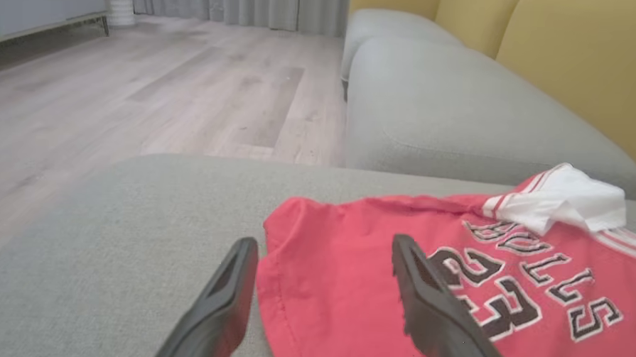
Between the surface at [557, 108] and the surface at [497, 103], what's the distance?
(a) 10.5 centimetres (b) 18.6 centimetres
(b)
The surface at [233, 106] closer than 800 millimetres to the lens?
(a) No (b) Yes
(a)
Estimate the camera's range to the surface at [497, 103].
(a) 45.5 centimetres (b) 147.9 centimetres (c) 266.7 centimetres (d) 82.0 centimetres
(d)
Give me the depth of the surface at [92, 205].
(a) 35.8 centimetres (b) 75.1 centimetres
(a)
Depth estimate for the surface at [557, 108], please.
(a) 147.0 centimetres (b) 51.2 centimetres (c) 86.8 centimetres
(c)
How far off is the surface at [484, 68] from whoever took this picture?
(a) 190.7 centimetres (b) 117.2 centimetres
(b)
